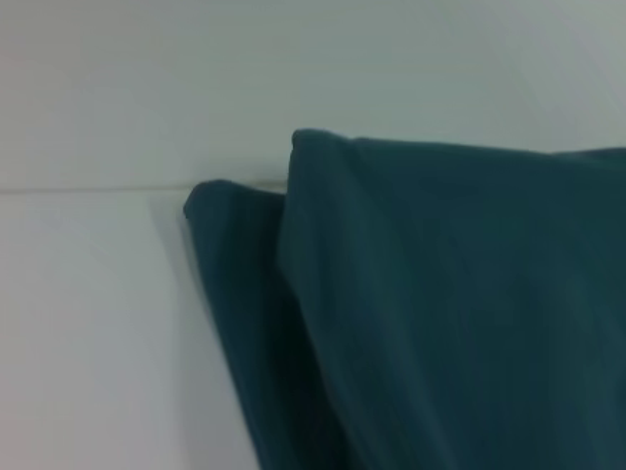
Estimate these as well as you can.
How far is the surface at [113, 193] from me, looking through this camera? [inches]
12.8 inches
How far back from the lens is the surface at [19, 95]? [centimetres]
36.0 centimetres
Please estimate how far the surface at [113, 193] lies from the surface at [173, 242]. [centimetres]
3.3 centimetres
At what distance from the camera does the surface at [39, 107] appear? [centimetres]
35.6 centimetres
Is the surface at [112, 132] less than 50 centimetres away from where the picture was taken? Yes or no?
yes
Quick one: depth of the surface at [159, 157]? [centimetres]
34.8 centimetres
